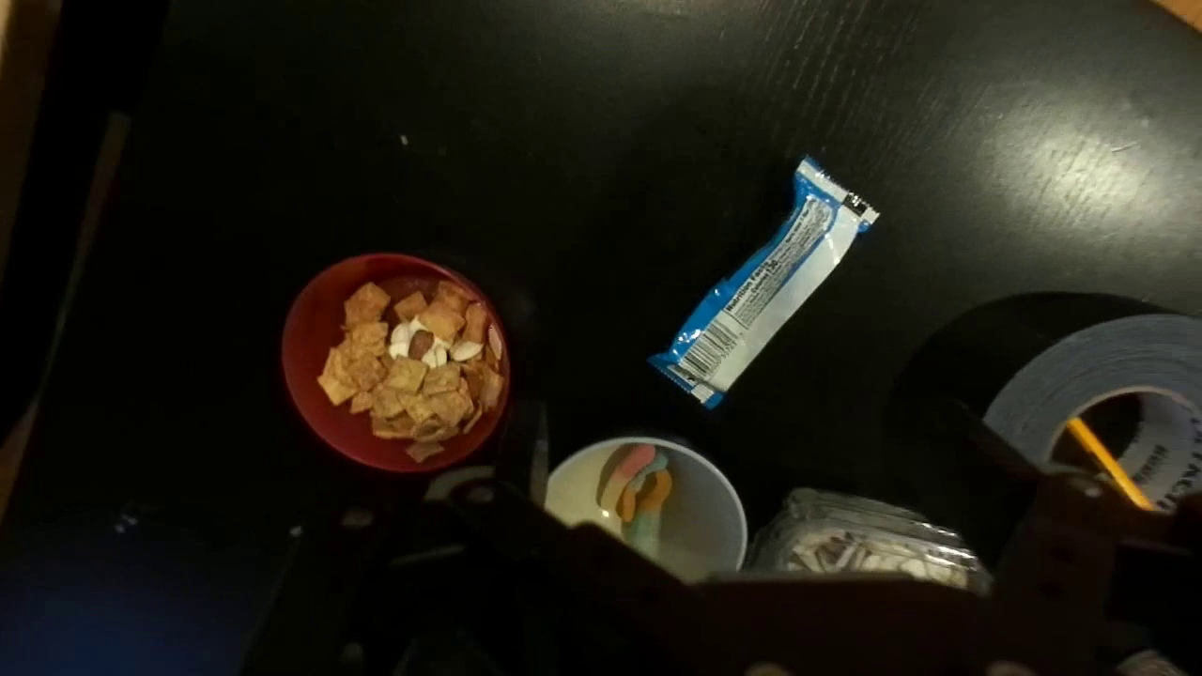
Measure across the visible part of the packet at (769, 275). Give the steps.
Actual size ≈ 13.6 cm
Endpoints: (681, 386), (841, 186)
Size in pixels = √((841 - 681)² + (386 - 186)²) = 256 px
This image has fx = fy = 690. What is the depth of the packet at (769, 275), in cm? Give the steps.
Depth = focal length · actual size / size in pixels = 690 · 13.6 / 256 = 36.7 cm
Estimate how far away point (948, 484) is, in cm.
14.5
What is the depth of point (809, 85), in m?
0.35
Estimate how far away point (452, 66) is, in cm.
35.9
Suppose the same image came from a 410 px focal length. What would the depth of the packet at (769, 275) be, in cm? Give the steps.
Depth = focal length · actual size / size in pixels = 410 · 13.6 / 256 = 21.8 cm
